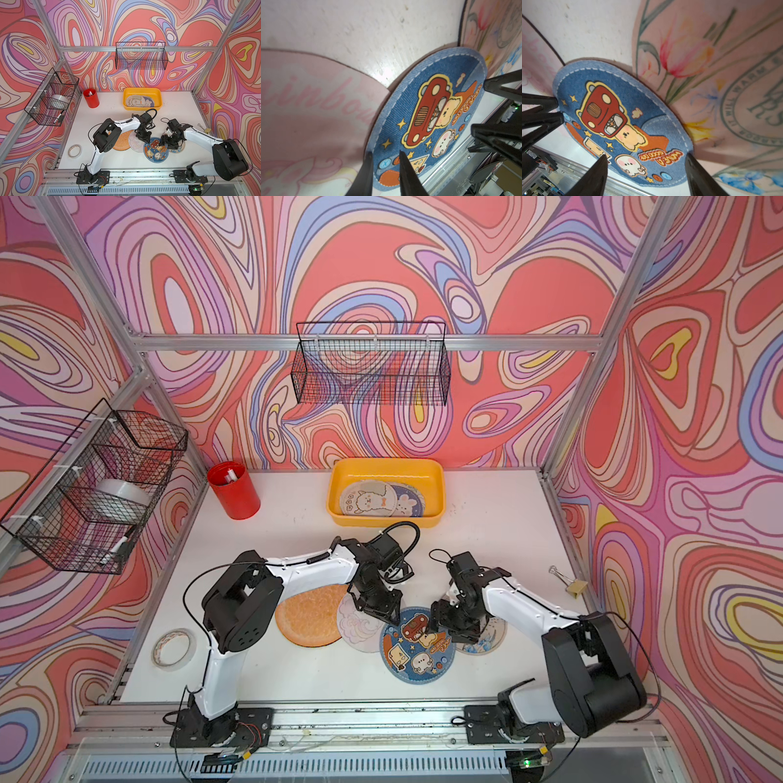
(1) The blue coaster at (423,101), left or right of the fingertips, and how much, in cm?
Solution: 3.5cm right
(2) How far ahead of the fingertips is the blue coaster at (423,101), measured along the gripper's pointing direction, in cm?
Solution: 2.5cm
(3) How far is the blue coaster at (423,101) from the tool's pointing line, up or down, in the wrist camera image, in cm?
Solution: 3.9cm up
